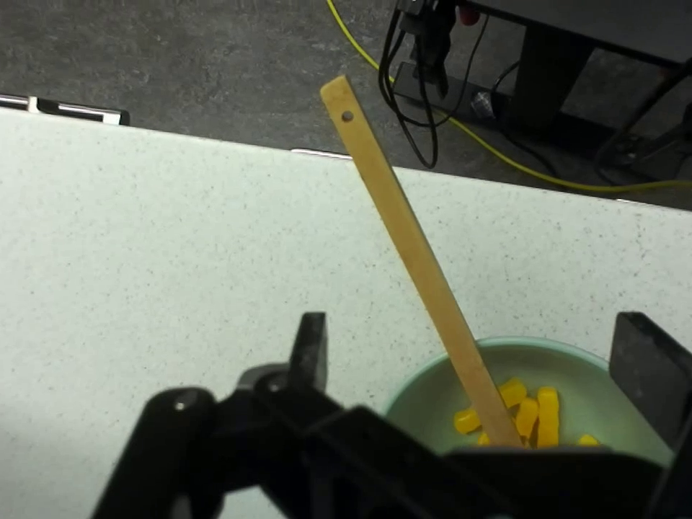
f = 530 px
Could you estimate how far the spot at pixel (376, 130) is from the camera in meters? Round it. Just the number.
=> 1.29
Distance of the spot at pixel (27, 22) relative to the spatula near (419, 262) in meters? Round it. Just the number.
=> 1.84
Estimate how far from the lens the spatula near (419, 262) is. Report lengths in meters. Round it. Just the number.
=> 0.21
